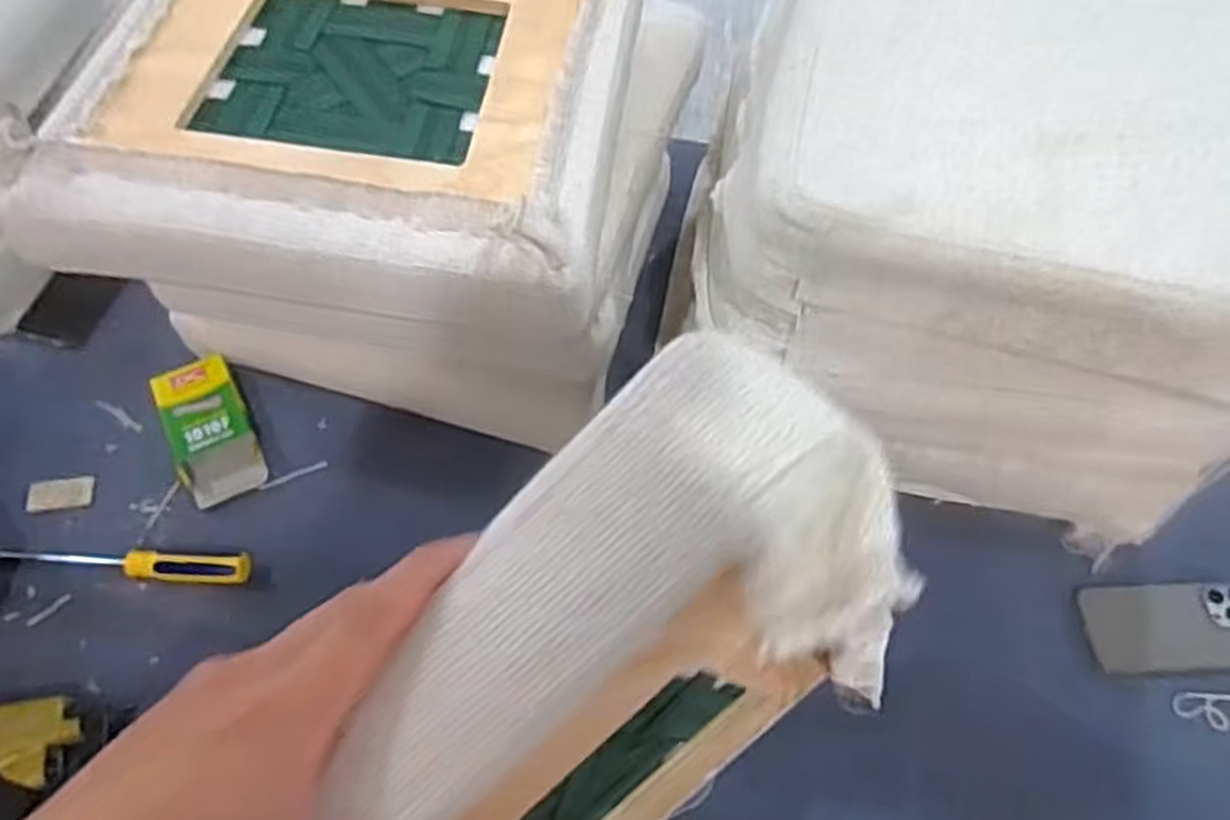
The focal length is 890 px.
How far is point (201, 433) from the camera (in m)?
0.90
